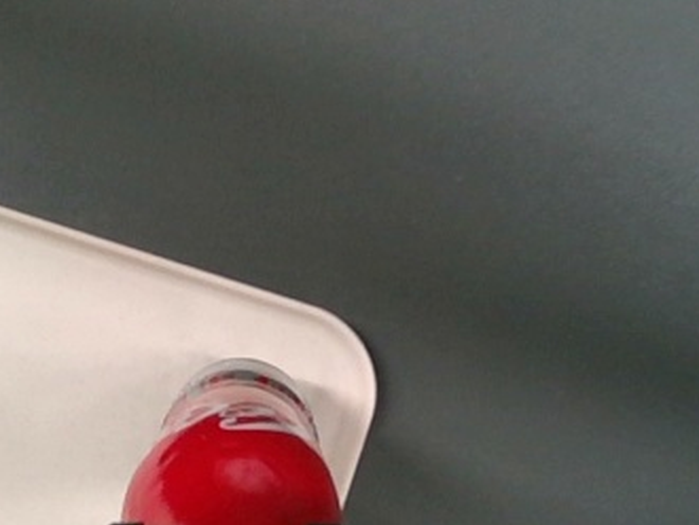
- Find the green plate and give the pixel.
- This photo doesn't show any green plate.
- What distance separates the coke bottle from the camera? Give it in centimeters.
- From the viewpoint of this photo, the coke bottle is 14.4 centimetres away.
